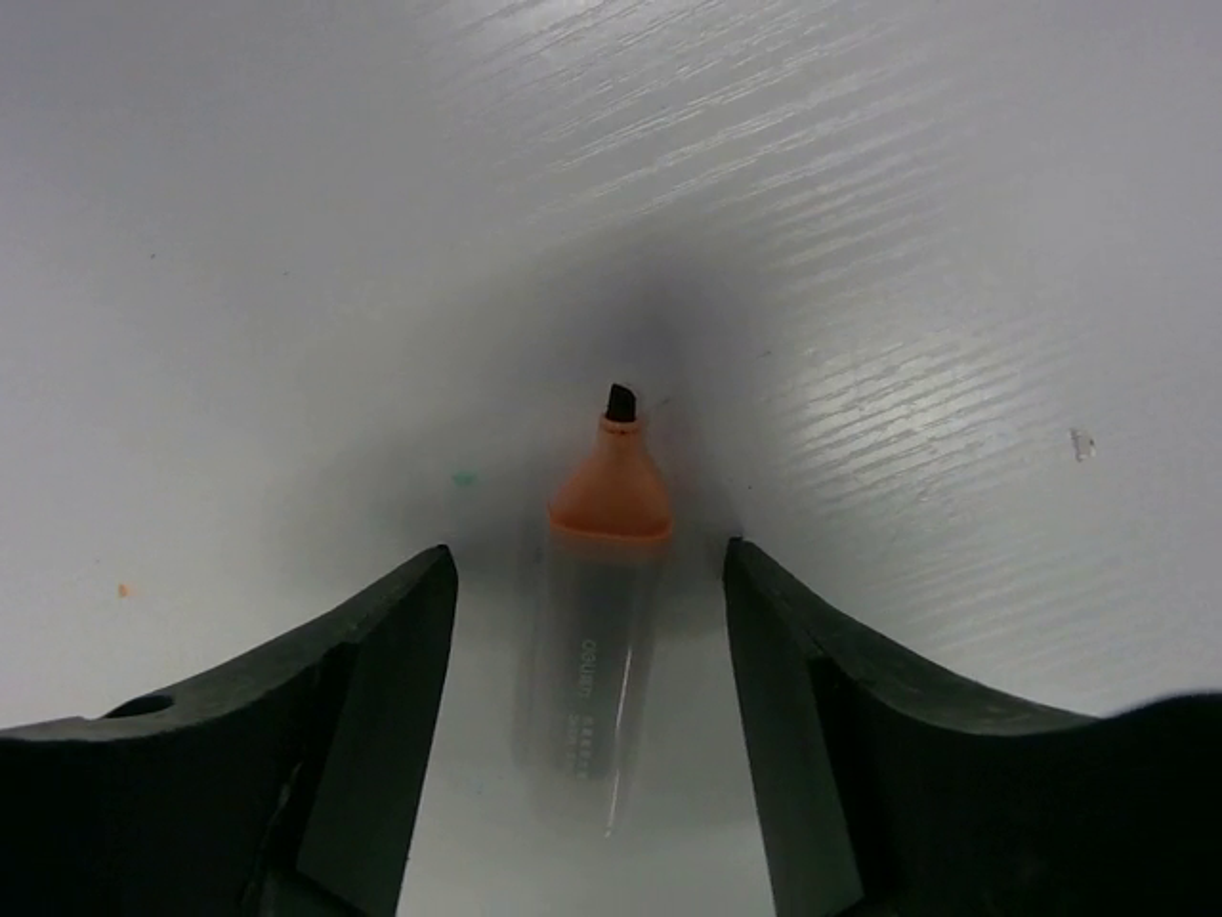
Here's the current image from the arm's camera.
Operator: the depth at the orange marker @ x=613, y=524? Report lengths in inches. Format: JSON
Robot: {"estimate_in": 5.4}
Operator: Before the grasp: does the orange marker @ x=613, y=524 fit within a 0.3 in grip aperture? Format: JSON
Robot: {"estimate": false}
